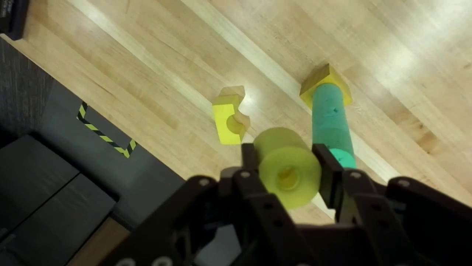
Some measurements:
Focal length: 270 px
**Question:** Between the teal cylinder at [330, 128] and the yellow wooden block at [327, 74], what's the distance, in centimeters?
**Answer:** 12.1cm

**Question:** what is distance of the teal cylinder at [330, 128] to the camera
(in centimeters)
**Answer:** 26.6cm

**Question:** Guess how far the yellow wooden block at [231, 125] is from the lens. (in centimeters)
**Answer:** 46.5cm

